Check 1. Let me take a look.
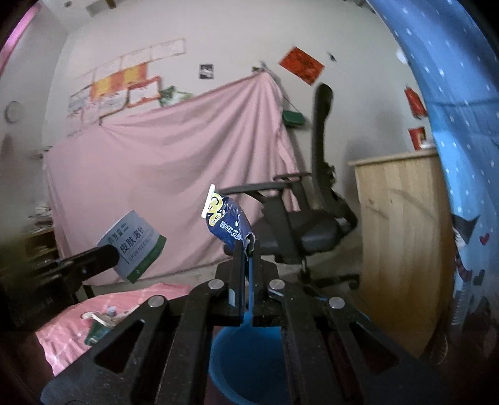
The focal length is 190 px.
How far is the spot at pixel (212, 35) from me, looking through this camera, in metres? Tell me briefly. Around 1.109 meters.
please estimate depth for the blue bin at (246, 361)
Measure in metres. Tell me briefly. Approximately 0.272 meters.
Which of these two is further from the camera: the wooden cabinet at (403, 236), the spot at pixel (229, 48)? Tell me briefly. The spot at pixel (229, 48), I'd say.
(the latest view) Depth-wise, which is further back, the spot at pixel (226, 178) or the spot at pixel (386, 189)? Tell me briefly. It's the spot at pixel (226, 178).
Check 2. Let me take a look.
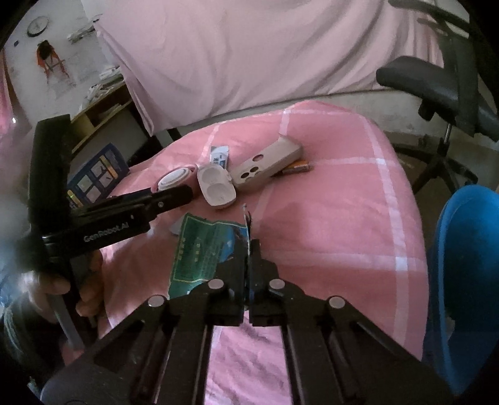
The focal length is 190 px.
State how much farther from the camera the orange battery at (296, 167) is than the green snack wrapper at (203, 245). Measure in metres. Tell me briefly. Roughly 0.029 meters farther from the camera.
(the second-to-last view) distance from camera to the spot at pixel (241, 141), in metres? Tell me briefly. 1.139 meters.
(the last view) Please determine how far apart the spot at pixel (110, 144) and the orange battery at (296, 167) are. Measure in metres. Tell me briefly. Looks like 0.334 meters.
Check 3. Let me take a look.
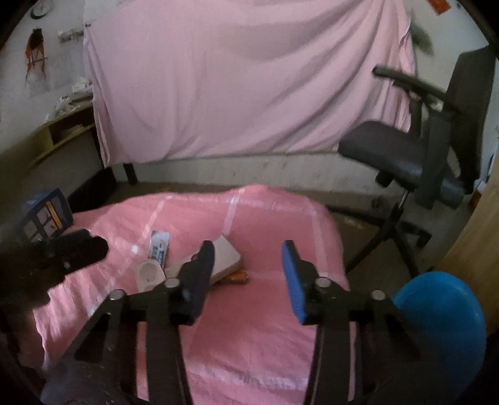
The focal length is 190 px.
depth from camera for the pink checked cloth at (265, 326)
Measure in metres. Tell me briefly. Estimated at 0.115 meters.
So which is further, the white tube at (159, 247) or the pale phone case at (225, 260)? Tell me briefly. Looks like the white tube.
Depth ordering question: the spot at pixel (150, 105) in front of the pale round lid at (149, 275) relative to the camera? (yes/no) No
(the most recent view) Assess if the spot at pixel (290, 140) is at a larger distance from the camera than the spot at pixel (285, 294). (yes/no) Yes
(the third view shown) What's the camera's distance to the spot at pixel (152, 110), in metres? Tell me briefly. Roughly 0.895 meters.
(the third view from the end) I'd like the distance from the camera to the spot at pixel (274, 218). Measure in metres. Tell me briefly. Estimated at 0.534 meters.
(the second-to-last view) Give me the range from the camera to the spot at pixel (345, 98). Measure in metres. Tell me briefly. Roughly 0.805 meters.
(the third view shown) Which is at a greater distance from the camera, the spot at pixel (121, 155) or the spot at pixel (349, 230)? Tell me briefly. The more distant is the spot at pixel (121, 155).
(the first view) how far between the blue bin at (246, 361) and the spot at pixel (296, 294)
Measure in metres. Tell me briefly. Best guess: 0.346 meters.
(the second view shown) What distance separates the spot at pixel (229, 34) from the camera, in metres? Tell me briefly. It's roughly 0.678 meters from the lens.
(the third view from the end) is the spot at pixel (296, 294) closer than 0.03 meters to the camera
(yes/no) No
